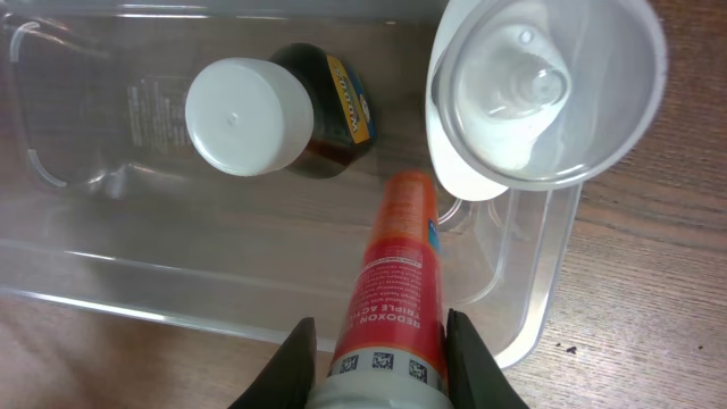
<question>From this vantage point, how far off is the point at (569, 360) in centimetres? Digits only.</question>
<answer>21.9</answer>
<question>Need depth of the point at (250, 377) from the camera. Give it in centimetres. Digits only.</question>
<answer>26.7</answer>
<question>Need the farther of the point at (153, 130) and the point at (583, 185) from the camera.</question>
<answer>point at (153, 130)</answer>
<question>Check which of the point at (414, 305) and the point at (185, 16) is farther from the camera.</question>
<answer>point at (185, 16)</answer>
